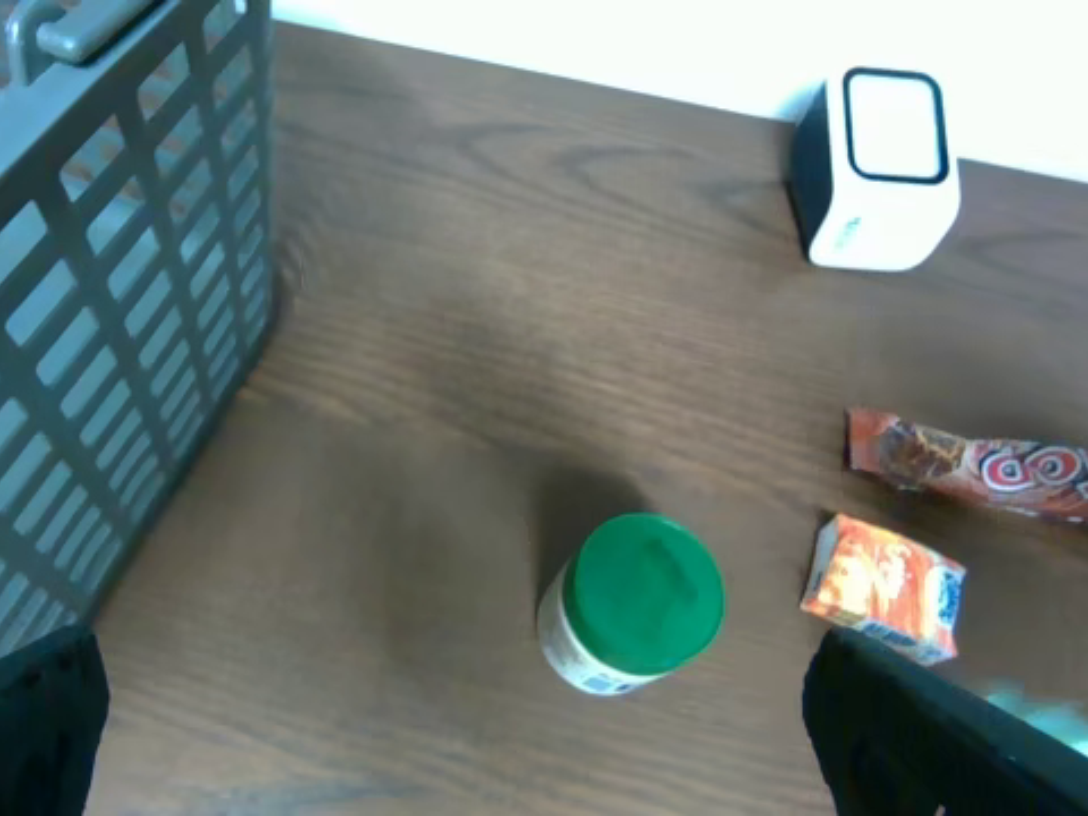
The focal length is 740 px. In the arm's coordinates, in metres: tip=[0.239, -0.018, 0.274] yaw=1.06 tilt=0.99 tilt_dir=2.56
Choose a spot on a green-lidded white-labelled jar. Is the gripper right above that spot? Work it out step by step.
Green-lidded white-labelled jar: at (633, 608)
Where the gripper would land: (381, 788)
Offset right in the image ≈ 0.098 m
Offset up in the image ≈ 0.064 m
Image right, in the arm's axes = (cos(yaw), sin(yaw)) = (cos(1.06), sin(1.06)) = (0.489, 0.872)
Image up, in the arm's axes = (-sin(yaw), cos(yaw)) = (-0.872, 0.489)
Move = offset right × image right + offset up × image up = 0.098 × (0.489, 0.872) + 0.064 × (-0.872, 0.489) = (-0.008, 0.117) m
New position = tip + move = (0.239, -0.018) + (-0.008, 0.117) = (0.231, 0.099) m
Distance to move = √((-0.008)² + 0.117²) = 0.117 m
Lined up (within 0.02 m)? 0.117 ≥ 0.02, so no
